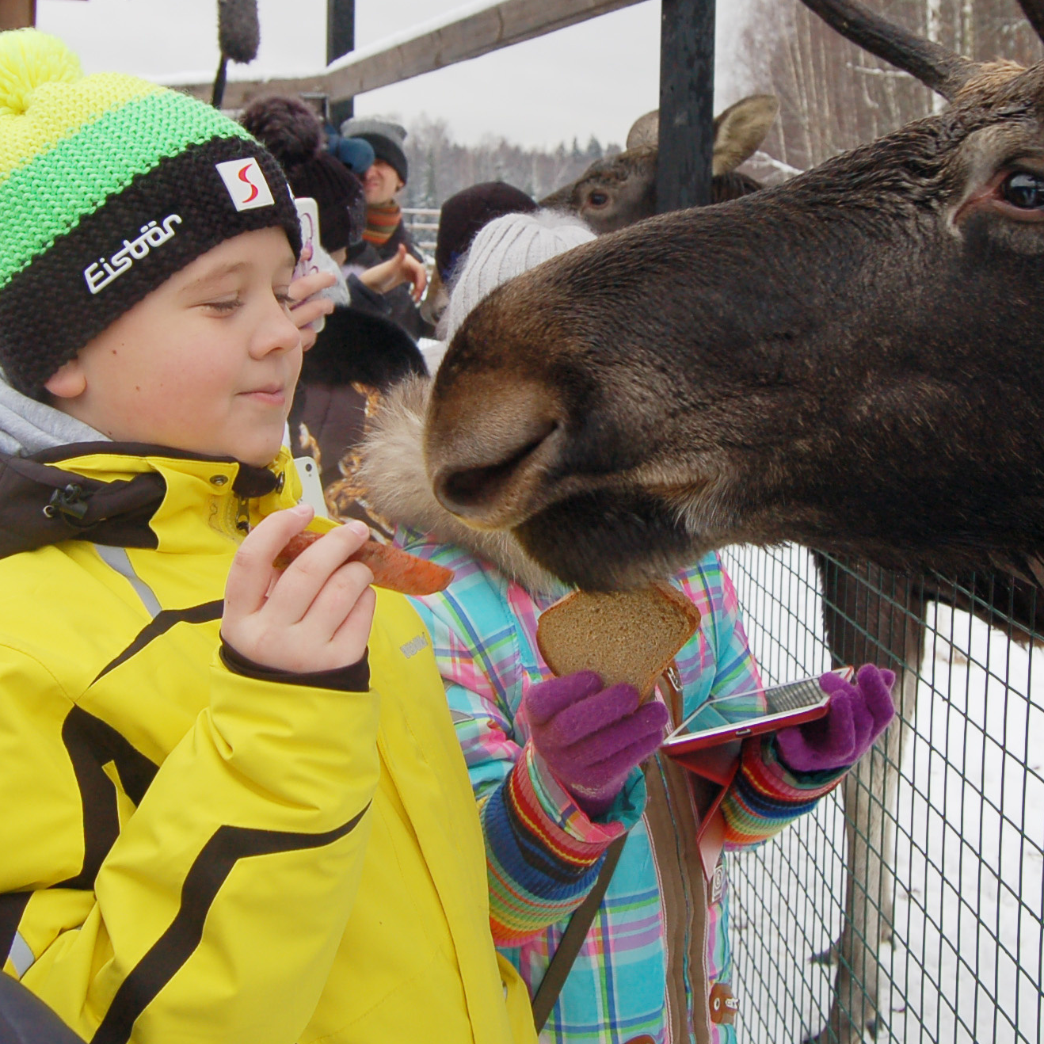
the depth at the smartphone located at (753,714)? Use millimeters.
The depth is 1130 millimeters.
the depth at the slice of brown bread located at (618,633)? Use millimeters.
The depth is 872 millimeters.
